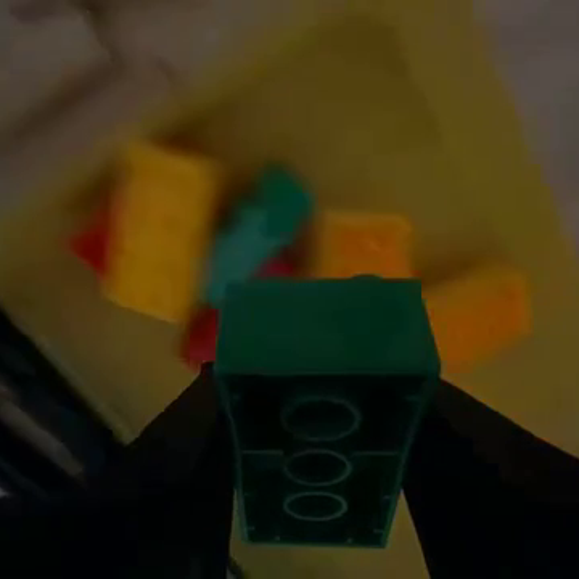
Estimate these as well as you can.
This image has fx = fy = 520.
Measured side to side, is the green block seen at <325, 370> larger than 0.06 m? No
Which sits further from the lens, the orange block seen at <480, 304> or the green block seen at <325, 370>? orange block
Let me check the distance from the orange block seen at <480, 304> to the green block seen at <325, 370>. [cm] 18.5
